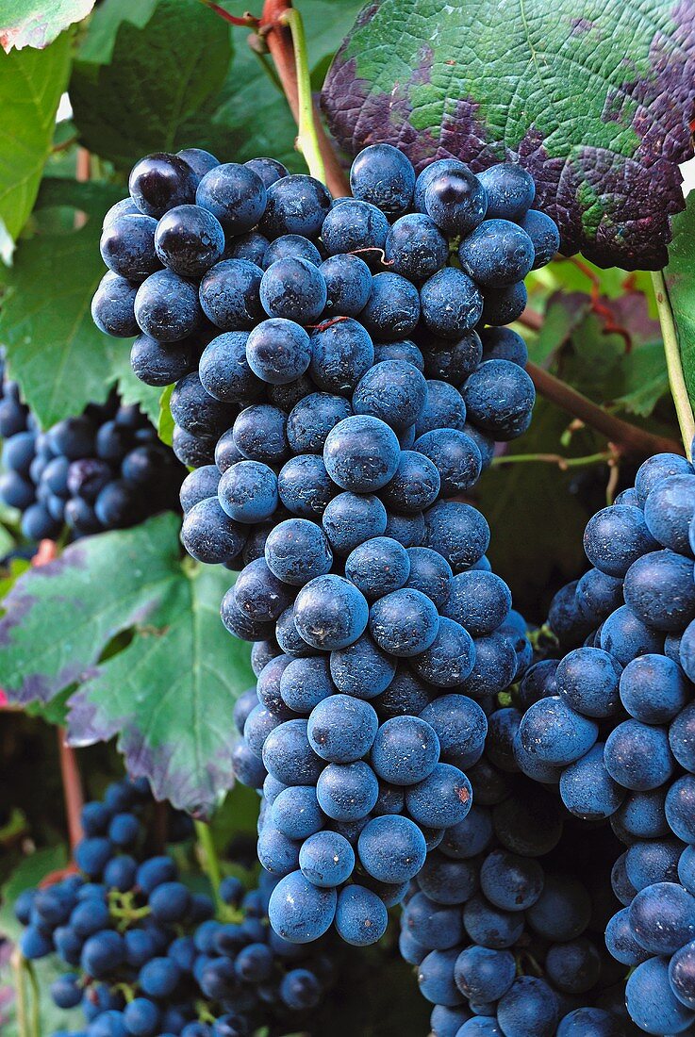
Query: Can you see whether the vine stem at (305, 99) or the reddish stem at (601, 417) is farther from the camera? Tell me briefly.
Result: The more distant is the reddish stem.
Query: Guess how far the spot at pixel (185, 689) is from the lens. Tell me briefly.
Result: Estimated at 42.2 centimetres.
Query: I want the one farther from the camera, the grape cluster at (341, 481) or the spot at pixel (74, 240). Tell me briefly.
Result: The more distant is the spot at pixel (74, 240).
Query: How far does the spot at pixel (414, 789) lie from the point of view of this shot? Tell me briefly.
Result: I'd estimate 28.0 centimetres.
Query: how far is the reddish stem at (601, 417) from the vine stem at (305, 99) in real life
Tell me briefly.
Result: 11.8 centimetres
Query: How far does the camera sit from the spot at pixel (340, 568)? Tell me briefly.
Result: Estimated at 28.8 centimetres.
